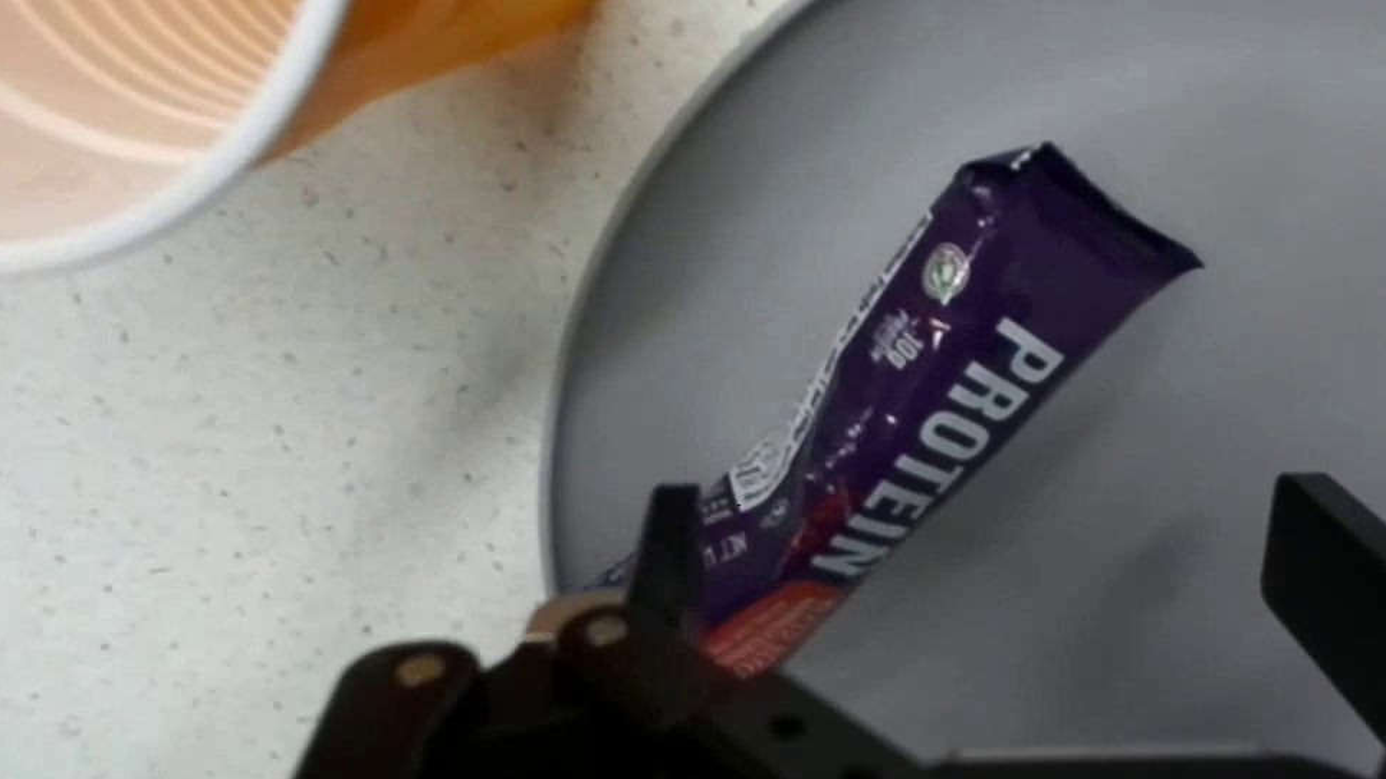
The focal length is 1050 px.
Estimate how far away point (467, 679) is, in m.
0.10
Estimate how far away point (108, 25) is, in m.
0.14
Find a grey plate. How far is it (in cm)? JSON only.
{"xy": [1363, 81], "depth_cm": 17.9}
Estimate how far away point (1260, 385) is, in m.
0.20
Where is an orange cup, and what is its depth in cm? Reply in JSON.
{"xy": [118, 42], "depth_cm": 14.2}
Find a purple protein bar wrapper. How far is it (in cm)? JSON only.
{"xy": [1025, 268], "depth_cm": 17.2}
